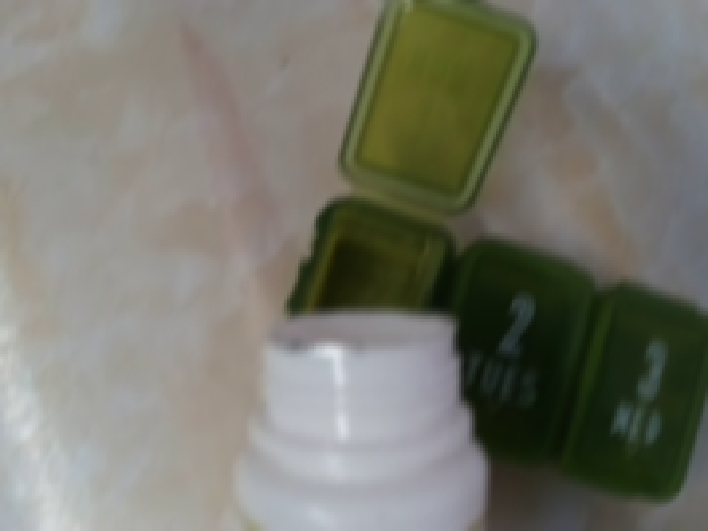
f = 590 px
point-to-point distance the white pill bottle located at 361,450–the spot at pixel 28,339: 10.7 centimetres
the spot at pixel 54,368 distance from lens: 13.1 centimetres
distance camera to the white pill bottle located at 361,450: 6.1 centimetres
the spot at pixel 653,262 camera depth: 14.0 centimetres
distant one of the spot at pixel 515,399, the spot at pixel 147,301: the spot at pixel 147,301
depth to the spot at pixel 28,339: 13.2 centimetres
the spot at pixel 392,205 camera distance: 12.0 centimetres
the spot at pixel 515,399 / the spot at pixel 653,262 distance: 6.0 centimetres
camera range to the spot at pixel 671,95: 14.8 centimetres
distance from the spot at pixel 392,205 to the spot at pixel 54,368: 8.8 centimetres
